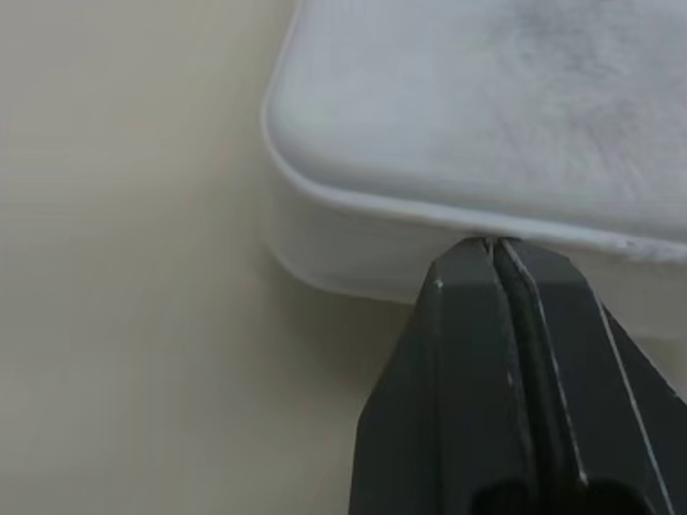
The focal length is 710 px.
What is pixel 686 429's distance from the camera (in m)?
0.06

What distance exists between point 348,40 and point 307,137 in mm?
23

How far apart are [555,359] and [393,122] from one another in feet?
0.16

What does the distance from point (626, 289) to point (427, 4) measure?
0.190 ft

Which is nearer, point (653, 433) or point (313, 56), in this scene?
point (653, 433)

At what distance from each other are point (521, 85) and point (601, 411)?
0.06 m

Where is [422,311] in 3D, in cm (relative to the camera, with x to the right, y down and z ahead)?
(0.8, 0.6, 7.4)

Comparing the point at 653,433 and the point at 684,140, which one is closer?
the point at 653,433

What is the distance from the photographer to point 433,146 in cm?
9.9

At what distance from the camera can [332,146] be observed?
98 mm

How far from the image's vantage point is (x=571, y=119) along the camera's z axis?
0.10 metres

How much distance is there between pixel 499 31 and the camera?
114mm

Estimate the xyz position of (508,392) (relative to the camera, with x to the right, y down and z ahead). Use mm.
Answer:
(15, 12, 62)

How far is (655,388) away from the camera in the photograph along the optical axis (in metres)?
0.06

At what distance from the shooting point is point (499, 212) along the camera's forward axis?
0.311 ft

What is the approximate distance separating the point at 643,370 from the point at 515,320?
0.01 m

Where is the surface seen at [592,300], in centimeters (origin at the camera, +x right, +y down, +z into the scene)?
(2.6, 0.4, 7.1)

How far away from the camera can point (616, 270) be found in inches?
3.78

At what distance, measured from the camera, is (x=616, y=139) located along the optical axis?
0.10 metres
